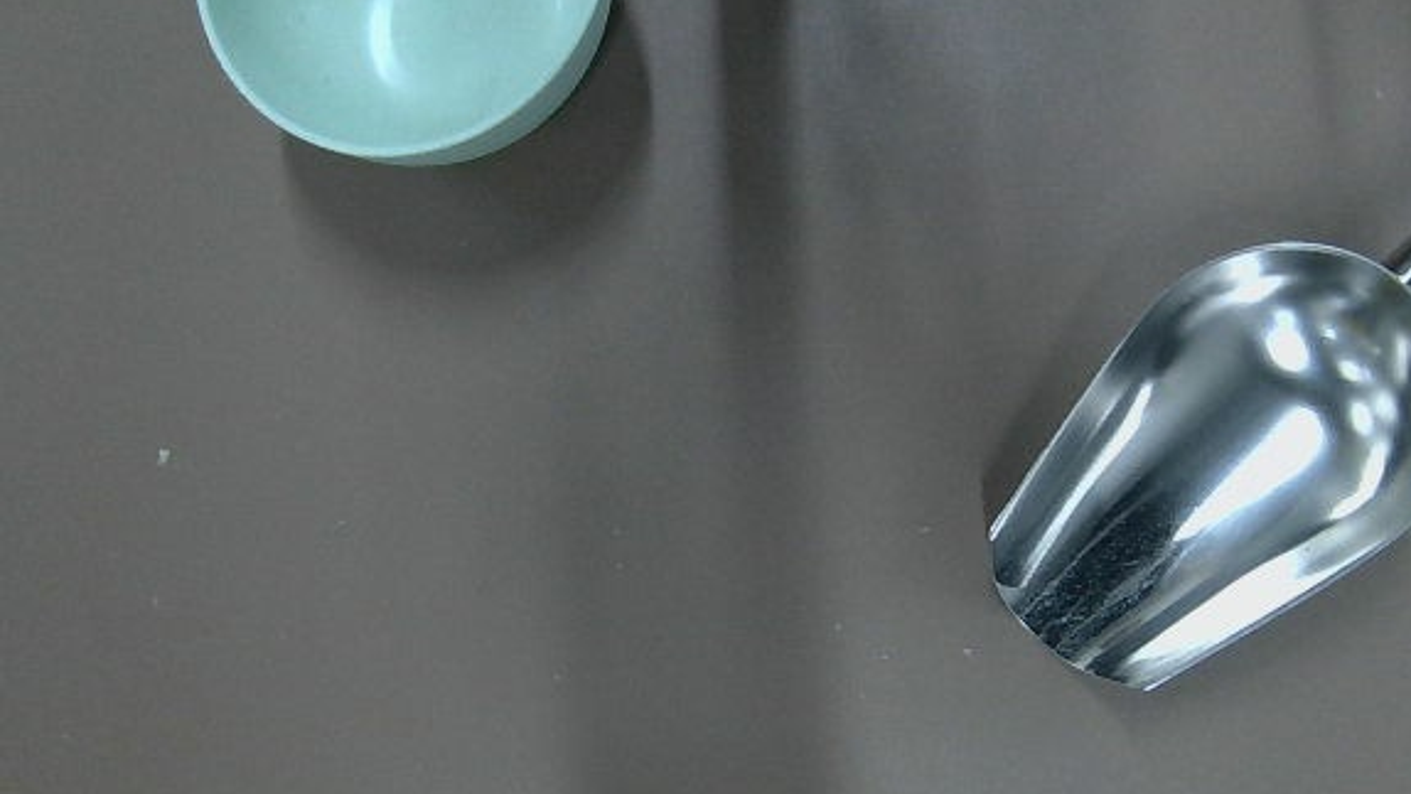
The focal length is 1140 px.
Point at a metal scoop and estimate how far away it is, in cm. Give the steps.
Location: (1269, 428)
Endpoints: (1231, 254), (1403, 529)
Span in pixels = √((1403 - 1231)² + (529 - 254)²) = 324 px
Real span ≈ 9.4 cm
Depth = focal length · real span / span in pixels = 1140 · 9.4 / 324 = 33.1 cm
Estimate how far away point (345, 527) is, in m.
0.403
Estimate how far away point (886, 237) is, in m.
0.384
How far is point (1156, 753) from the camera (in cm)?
36.7
